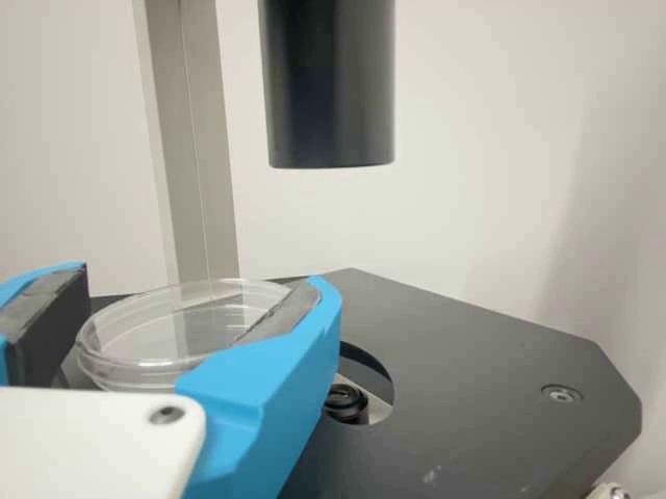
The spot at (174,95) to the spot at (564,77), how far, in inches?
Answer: Approximately 9.2 in
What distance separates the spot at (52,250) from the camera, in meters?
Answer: Approximately 0.684 m
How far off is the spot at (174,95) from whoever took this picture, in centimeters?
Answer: Approximately 22.9 cm
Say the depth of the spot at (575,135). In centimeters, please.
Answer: Approximately 28.9 cm
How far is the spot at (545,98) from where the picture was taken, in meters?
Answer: Approximately 0.298 m
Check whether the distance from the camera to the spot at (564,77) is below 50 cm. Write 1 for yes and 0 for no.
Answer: 1
